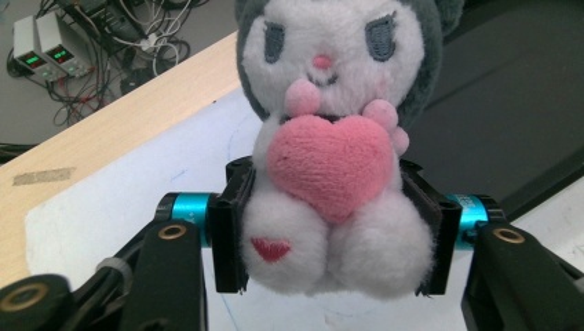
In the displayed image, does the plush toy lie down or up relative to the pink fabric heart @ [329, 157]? up
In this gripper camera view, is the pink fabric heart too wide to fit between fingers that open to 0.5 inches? yes
